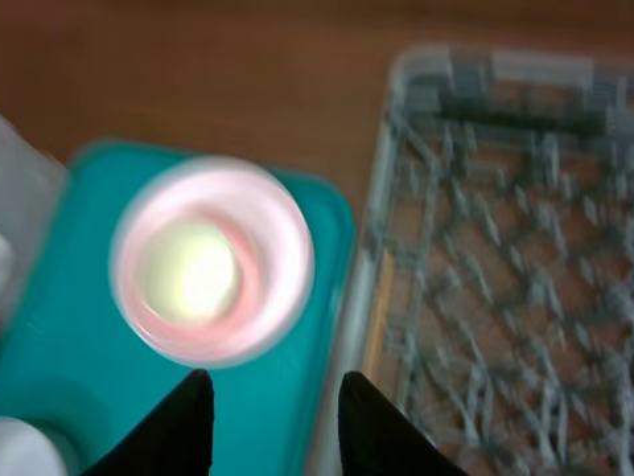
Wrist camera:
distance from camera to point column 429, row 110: 37.6 centimetres
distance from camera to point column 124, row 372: 37.8 centimetres
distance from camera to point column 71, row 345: 38.9 centimetres
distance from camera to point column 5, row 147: 34.7 centimetres
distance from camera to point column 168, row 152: 43.5 centimetres
